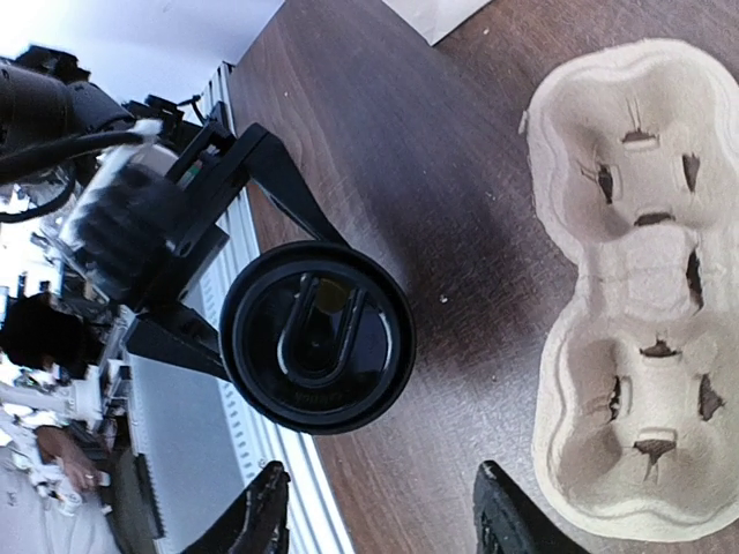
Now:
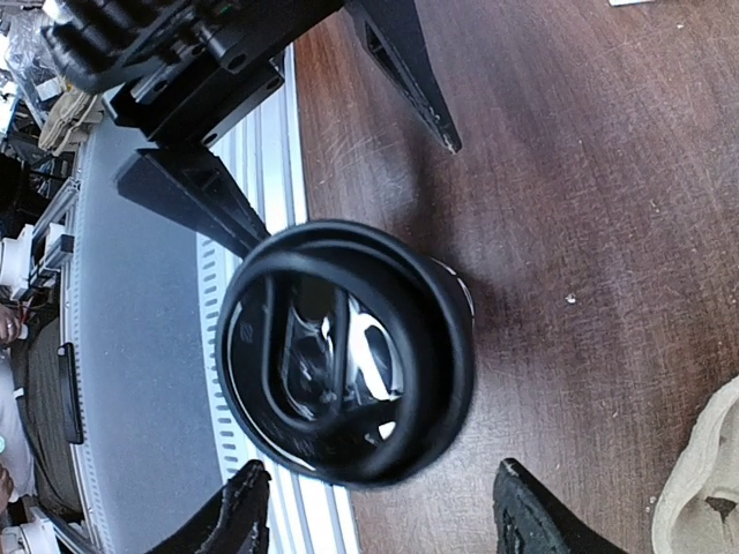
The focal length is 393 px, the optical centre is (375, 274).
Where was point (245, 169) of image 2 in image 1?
[230, 278]
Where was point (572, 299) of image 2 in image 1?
[444, 299]
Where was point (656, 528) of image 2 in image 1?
[539, 477]
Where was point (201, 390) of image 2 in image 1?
[233, 456]
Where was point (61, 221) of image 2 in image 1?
[119, 356]
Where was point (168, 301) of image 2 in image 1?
[201, 394]
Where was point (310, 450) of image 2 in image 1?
moved
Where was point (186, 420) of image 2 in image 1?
[228, 485]
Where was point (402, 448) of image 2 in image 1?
moved
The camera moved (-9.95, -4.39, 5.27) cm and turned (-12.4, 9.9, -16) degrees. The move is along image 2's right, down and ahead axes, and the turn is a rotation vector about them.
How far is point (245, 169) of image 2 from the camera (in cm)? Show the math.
Match in image 1: (230, 278)
Lens distortion: too large to triangulate
Depth ≈ 31.4 cm
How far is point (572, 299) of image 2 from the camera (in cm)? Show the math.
Match in image 1: (444, 299)
Lens distortion: too large to triangulate
Depth ≈ 18.6 cm
